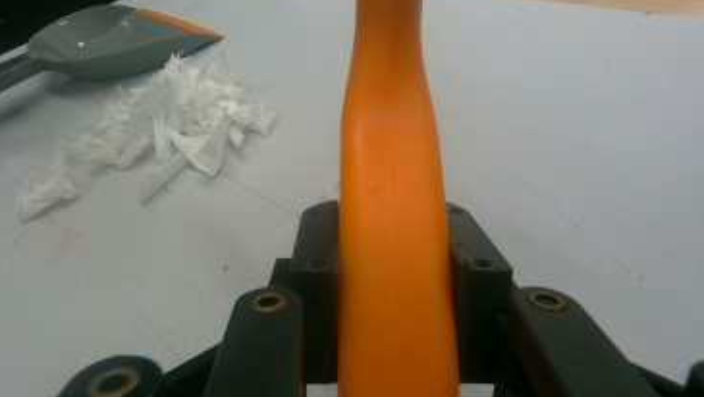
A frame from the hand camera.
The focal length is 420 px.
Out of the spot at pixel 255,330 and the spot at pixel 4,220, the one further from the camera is the spot at pixel 4,220.
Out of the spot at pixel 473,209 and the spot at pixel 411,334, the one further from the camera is the spot at pixel 473,209.
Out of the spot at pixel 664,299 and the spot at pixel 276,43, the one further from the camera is the spot at pixel 276,43.
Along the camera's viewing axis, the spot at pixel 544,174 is 23 cm out.
